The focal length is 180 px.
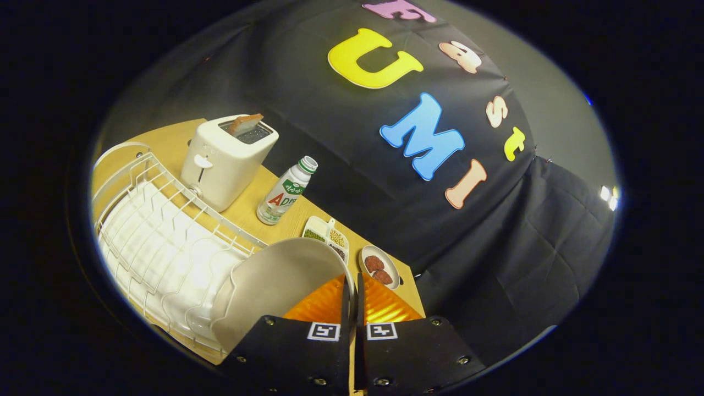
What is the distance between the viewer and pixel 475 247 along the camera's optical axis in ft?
2.806

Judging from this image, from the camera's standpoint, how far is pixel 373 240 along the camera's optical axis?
0.864m

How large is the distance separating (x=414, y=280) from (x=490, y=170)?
2.803 feet

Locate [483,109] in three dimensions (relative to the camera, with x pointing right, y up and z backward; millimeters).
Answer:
(610, 527, -584)

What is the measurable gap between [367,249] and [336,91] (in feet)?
2.134

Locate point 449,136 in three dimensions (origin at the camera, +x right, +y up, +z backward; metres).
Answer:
(0.395, 0.335, -0.647)

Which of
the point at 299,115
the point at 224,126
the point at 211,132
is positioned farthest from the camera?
the point at 299,115

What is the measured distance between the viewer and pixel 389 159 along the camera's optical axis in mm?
673

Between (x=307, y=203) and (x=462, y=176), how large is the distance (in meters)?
0.707

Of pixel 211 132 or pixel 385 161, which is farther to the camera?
pixel 385 161

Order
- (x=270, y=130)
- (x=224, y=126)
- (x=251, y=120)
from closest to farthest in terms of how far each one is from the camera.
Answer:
(x=224, y=126) < (x=251, y=120) < (x=270, y=130)

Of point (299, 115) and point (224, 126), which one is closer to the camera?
point (224, 126)

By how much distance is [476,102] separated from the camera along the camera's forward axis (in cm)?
56.5

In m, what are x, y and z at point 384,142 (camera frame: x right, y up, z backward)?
(0.104, 0.271, -0.634)

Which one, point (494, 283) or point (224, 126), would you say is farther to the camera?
point (494, 283)

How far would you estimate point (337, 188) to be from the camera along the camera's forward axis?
708mm

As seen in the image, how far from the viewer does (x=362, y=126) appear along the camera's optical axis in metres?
0.595

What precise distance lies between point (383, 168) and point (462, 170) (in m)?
0.397

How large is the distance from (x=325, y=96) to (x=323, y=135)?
167 millimetres

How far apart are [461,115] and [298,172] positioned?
73.7 centimetres

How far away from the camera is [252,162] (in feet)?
0.929

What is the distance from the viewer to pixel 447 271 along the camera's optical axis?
2.931 feet

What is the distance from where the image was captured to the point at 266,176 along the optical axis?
0.504m
